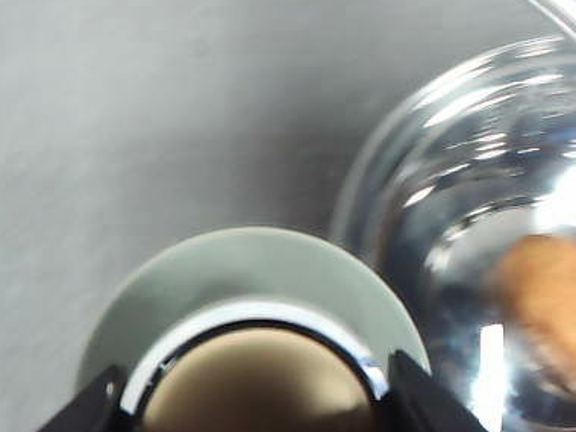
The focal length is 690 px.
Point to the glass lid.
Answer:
(68, 152)

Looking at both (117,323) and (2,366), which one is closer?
(117,323)

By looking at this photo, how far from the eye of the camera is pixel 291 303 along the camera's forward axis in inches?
3.73

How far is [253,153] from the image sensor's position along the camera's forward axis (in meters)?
0.484

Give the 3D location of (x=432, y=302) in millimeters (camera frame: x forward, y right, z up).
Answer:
(397, 83, -49)

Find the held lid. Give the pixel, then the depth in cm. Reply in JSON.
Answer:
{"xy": [68, 122], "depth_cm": 50.1}

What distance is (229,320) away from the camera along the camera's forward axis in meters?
0.093

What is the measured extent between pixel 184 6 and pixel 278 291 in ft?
1.500

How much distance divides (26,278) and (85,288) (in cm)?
4.3

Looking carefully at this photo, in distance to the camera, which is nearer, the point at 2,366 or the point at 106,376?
the point at 106,376

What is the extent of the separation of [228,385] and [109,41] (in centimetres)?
47.4

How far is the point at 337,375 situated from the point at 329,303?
0.74 inches

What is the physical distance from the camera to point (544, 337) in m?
0.351

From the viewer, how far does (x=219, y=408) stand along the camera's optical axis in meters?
0.087

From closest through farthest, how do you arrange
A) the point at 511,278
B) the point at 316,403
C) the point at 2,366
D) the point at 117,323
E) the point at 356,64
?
the point at 316,403 → the point at 117,323 → the point at 511,278 → the point at 2,366 → the point at 356,64

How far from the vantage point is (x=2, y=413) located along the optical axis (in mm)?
443

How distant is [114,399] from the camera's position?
0.090m

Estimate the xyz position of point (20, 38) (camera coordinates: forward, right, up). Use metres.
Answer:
(0.524, -0.205, 0.136)

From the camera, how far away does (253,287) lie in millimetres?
106
